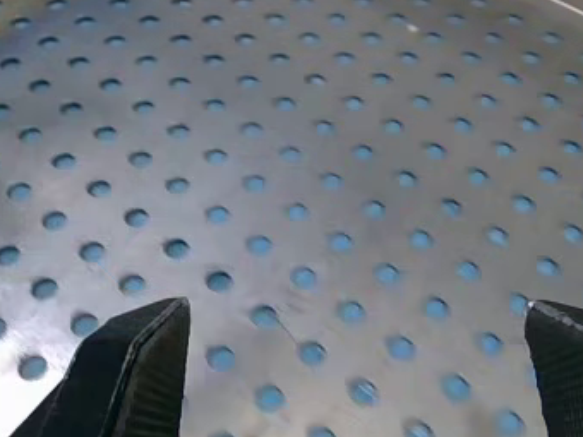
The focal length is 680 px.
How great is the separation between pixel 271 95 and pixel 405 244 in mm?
65

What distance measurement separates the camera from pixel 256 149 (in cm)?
19.4

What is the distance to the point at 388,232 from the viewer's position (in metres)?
0.179

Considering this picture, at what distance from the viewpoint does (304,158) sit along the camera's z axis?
0.193 metres

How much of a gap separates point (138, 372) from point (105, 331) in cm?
1.0

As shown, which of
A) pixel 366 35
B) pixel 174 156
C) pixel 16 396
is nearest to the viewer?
pixel 16 396

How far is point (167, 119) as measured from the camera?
0.652 feet

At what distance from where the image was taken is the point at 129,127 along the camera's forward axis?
0.195 m

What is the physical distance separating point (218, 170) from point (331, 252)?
4.0 cm

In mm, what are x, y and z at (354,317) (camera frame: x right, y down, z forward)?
(15, 24, 163)

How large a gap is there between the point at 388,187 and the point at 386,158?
0.011 metres

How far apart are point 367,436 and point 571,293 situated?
0.219 feet

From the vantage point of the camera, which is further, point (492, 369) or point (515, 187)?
point (515, 187)

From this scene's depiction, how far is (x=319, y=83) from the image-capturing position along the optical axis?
215mm

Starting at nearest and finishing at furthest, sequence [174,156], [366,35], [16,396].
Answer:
[16,396]
[174,156]
[366,35]

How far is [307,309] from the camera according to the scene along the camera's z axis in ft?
0.536

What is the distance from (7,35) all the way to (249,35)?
77 mm

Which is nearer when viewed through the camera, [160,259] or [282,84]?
[160,259]

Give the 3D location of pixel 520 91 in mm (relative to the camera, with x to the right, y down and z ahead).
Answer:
(72, -40, 217)

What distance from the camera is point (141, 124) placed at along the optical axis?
0.197 meters

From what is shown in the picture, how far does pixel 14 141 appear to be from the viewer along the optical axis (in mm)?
190

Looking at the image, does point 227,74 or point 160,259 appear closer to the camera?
point 160,259

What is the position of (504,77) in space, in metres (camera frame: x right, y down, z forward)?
(0.069, -0.045, 0.223)
